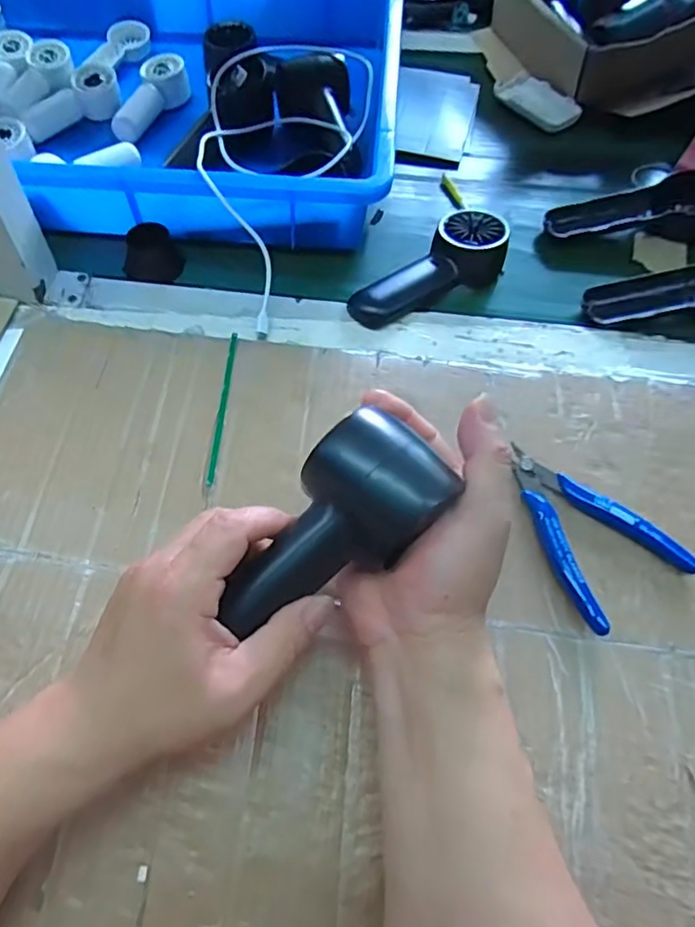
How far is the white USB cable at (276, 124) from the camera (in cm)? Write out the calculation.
Opposite edges: (372, 70), (255, 324)
Real size ≈ 24.4 cm
Size in the image = √((372 - 255)² + (324 - 70)²) = 280 px
Focal length ≈ 570 px
Depth = focal length × real size / size in the image = 570 × 24.4 / 280 = 49.7 cm
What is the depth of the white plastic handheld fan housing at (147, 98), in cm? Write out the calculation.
Opposite edges: (111, 126), (185, 66)
Real size ≈ 9.8 cm
Size in the image = √((185 - 111)² + (126 - 66)²) = 95 px
Depth = focal length × real size / size in the image = 570 × 9.8 / 95 = 58.8 cm
